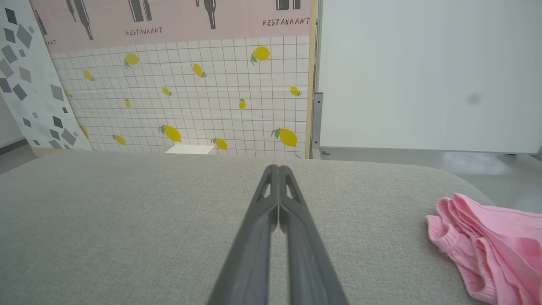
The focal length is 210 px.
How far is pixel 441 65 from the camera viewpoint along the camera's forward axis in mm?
847

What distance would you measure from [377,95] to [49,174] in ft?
3.683

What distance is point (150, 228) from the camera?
28.4cm

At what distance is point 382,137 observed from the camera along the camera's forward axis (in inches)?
40.25

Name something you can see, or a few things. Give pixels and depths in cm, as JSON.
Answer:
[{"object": "garment", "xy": [490, 250], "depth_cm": 20.2}]

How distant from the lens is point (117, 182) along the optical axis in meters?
0.389

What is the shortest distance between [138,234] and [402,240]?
34.0 centimetres

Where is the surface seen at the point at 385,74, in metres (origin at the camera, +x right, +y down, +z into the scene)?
(0.489, -0.328, 0.895)

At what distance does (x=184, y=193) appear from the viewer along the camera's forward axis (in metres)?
0.351

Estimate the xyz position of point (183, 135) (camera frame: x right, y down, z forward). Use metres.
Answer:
(-0.441, -0.079, 1.040)

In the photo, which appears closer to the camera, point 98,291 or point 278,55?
point 98,291

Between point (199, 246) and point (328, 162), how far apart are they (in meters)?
0.294

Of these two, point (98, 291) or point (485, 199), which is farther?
point (485, 199)

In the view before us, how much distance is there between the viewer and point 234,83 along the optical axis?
875 millimetres

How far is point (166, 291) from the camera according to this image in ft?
0.695

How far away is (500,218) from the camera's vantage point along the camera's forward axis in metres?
0.242

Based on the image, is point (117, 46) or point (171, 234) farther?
point (117, 46)

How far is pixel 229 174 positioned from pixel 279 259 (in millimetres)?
204
